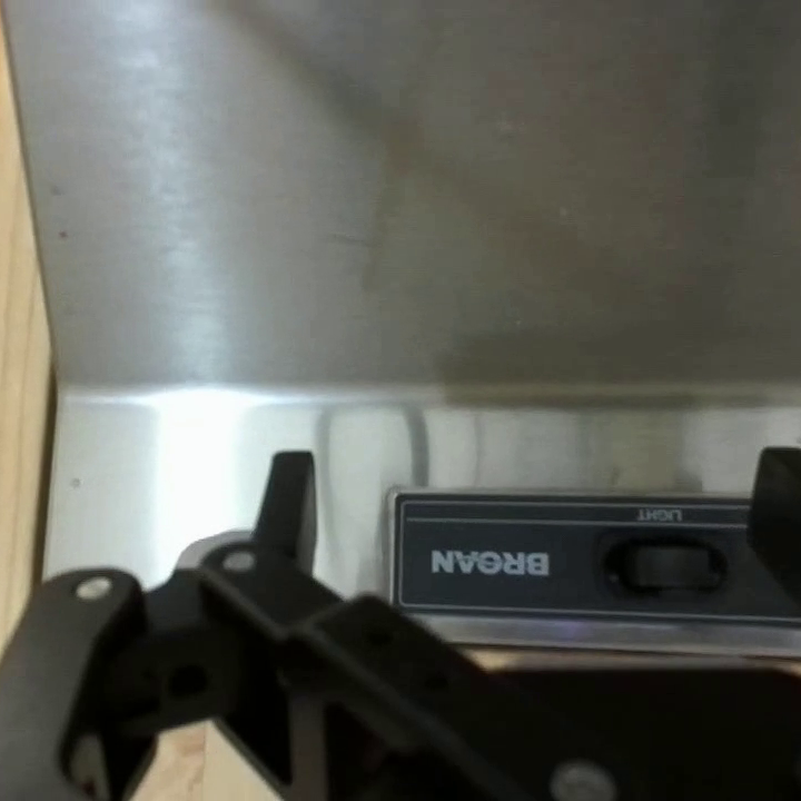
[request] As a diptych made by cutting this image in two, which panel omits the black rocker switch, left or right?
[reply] left
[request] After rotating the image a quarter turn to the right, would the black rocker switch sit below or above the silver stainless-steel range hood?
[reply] below
